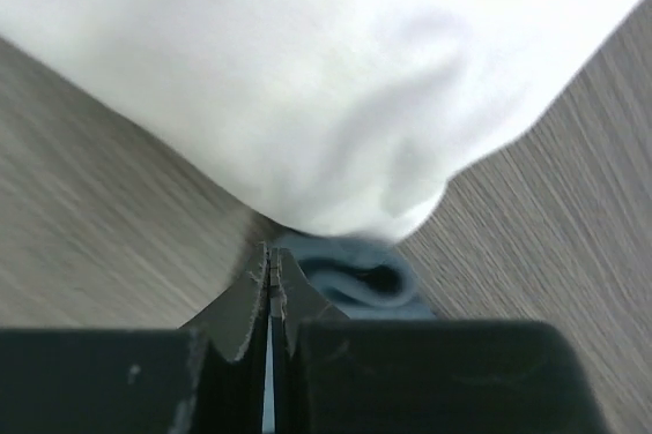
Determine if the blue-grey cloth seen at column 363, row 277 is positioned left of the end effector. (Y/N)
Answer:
N
